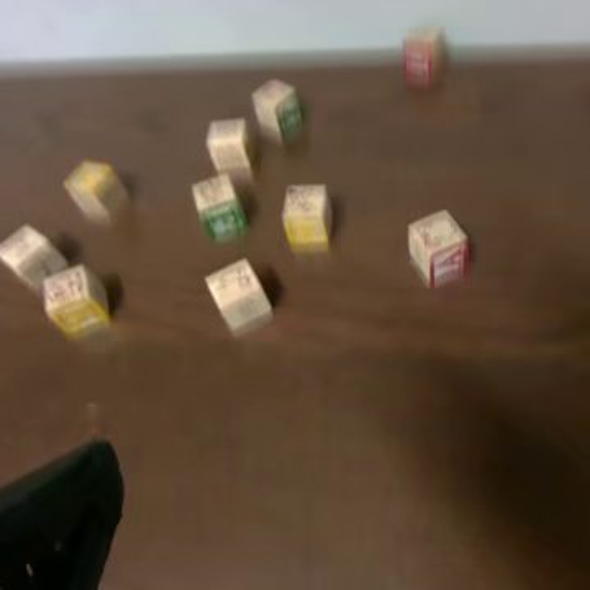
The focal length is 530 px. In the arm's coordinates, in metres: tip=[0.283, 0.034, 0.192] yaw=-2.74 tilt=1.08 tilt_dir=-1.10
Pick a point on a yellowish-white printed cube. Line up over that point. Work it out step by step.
Yellowish-white printed cube: pixel (76, 294)
Going straight down, the gripper lands: below the picture
Gap right in the picture ≈ -0.226 m
Gap up in the picture ≈ 0.183 m
Picture right, in the arm's axes = (cos(yaw), sin(yaw)) = (cos(-2.74), sin(-2.74)) = (-0.920, -0.391)
Picture up, in the arm's axes = (-sin(yaw), cos(yaw)) = (0.391, -0.920)
Move = gap right * picture right + gap up * picture up = -0.226 * (-0.920, -0.391) + 0.183 * (0.391, -0.920) = (0.279, -0.080) m
New position = tip + move = (0.283, 0.034) + (0.279, -0.080) = (0.562, -0.046) m
Length of the move = sqrt(0.279^2 + (-0.080)^2) = 0.290 m
Already lined up (within 0.02 m)? 0.290 >= 0.02, so no
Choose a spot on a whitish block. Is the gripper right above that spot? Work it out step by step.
Whitish block: pixel (233, 284)
Going straight down, the gripper lands: below the picture
Gap right in the picture ≈ -0.116 m
Gap up in the picture ≈ 0.183 m
Picture right, in the arm's axes = (cos(yaw), sin(yaw)) = (cos(-2.74), sin(-2.74)) = (-0.920, -0.391)
Picture up, in the arm's axes = (-sin(yaw), cos(yaw)) = (0.391, -0.920)
Move = gap right * picture right + gap up * picture up = -0.116 * (-0.920, -0.391) + 0.183 * (0.391, -0.920) = (0.178, -0.123) m
New position = tip + move = (0.283, 0.034) + (0.178, -0.123) = (0.461, -0.089) m
Length of the move = sqrt(0.178^2 + (-0.123)^2) = 0.216 m
Lined up (within 0.02 m)? 0.216 >= 0.02, so no
